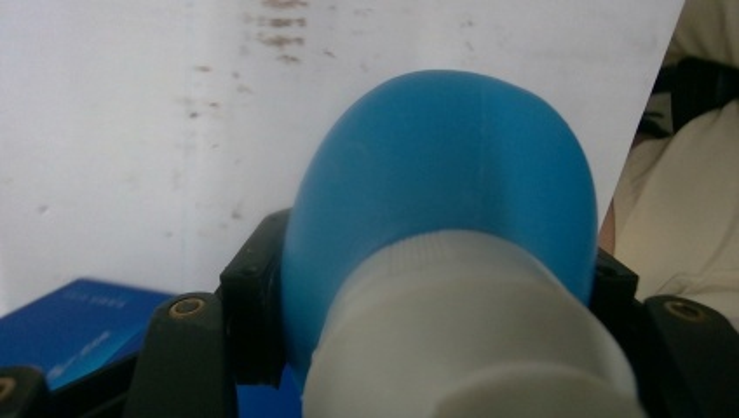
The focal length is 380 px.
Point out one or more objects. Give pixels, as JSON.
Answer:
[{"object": "bottle", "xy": [445, 164]}]

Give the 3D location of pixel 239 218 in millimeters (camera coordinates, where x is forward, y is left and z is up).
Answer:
(270, 93, -6)

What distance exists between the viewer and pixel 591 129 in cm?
23.5

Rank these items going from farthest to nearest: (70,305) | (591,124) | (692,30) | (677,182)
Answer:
(692,30), (677,182), (70,305), (591,124)

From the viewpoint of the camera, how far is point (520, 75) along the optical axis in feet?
0.752

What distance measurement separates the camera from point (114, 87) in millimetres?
250

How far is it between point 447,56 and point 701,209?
0.853 feet

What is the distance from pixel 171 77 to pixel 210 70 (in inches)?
1.06

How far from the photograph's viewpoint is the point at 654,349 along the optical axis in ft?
0.240

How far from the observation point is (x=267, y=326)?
0.289ft

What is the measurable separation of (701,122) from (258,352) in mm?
463

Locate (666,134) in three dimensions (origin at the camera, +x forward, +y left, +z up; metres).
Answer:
(0.513, -0.406, 0.103)

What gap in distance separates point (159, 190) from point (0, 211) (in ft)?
0.433

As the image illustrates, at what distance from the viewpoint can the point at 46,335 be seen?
0.750 ft

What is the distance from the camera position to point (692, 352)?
6.8 cm

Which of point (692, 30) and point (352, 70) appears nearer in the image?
point (352, 70)

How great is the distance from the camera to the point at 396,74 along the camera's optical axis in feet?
0.769
